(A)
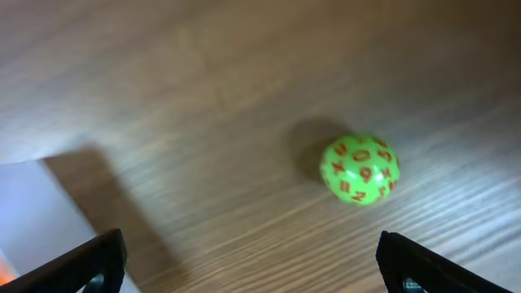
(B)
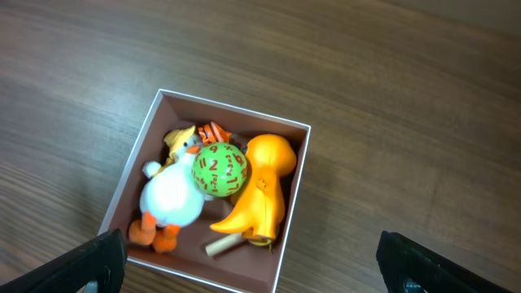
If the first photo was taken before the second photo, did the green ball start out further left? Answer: no
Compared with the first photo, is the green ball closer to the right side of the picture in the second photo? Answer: no
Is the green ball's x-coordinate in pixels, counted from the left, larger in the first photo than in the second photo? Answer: yes
